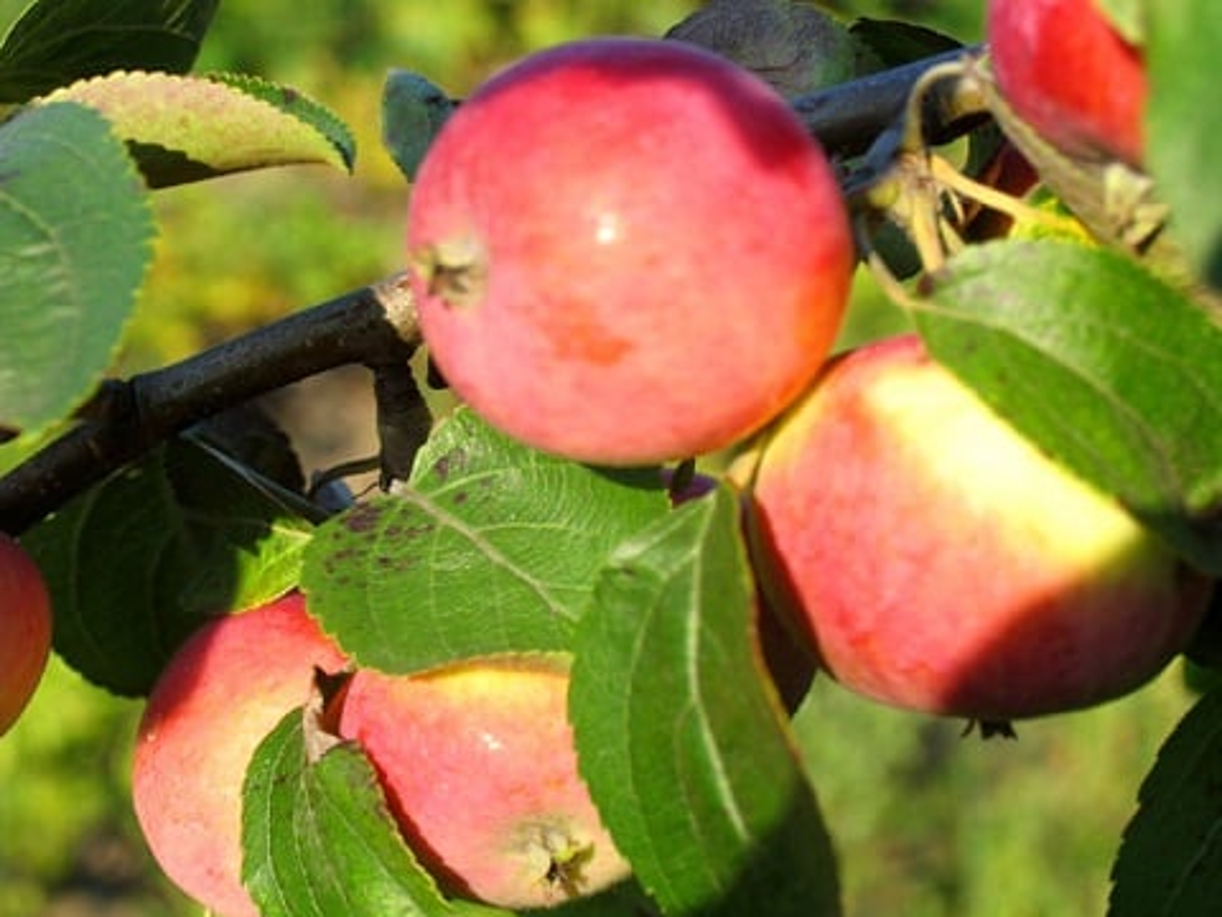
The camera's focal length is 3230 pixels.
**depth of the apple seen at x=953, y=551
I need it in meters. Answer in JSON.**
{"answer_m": 0.429}

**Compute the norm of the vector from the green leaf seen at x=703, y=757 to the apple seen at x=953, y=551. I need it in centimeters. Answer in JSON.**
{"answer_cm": 4.3}

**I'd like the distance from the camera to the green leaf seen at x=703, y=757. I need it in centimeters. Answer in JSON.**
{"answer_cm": 42.9}

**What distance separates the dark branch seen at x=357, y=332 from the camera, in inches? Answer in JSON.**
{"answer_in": 20.8}

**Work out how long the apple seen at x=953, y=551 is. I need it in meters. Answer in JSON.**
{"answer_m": 0.061}

